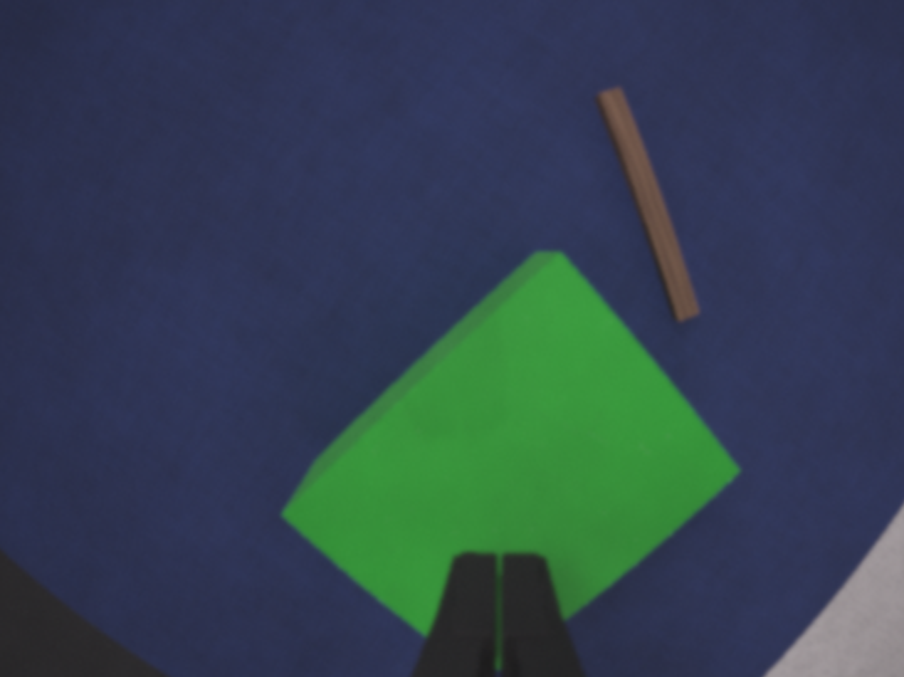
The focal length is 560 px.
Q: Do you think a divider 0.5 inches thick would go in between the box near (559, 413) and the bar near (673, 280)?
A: yes
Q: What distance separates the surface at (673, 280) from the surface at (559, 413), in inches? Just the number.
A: 2.8
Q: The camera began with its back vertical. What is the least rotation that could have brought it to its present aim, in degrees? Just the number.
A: 81
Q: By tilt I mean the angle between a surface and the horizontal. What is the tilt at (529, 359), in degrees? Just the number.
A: 0
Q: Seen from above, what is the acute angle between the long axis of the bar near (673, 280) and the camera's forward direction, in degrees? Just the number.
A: 25
